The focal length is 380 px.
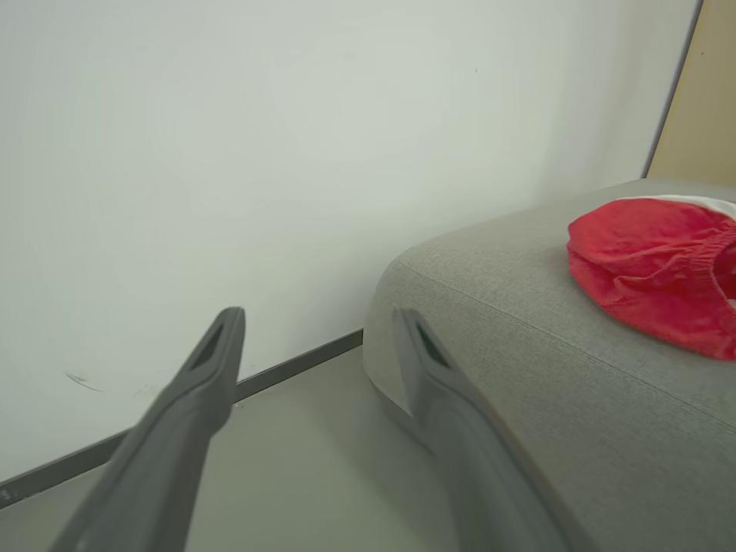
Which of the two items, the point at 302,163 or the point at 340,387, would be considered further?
the point at 340,387

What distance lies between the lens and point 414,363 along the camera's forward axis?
8.5cm

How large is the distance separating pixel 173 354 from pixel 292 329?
247mm

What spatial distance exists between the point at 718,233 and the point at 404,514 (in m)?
0.539

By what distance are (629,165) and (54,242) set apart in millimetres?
1845

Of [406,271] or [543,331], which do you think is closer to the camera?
[543,331]

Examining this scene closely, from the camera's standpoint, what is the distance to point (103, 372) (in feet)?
1.827

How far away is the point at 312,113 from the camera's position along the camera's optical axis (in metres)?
0.635

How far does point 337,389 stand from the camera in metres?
0.821

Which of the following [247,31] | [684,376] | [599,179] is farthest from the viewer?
[599,179]

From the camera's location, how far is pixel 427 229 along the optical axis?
3.087ft

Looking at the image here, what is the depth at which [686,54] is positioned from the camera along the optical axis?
1300 millimetres

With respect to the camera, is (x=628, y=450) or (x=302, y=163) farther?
(x=302, y=163)

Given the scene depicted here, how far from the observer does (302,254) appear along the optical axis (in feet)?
2.409

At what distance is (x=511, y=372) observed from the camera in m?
0.444

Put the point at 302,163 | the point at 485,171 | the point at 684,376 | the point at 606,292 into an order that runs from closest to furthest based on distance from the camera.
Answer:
1. the point at 684,376
2. the point at 606,292
3. the point at 302,163
4. the point at 485,171

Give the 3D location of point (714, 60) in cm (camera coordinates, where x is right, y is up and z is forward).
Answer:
(103.2, 64.4, 117.5)

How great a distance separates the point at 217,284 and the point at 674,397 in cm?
62.2

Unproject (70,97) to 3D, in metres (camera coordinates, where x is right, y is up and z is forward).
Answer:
(-0.366, 0.222, 0.420)

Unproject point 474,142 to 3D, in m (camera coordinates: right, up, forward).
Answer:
(0.251, 0.315, 0.926)

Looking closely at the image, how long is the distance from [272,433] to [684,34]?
1831 mm

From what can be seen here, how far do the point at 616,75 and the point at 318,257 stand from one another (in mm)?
1118

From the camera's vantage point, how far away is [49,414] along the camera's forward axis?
20.44 inches
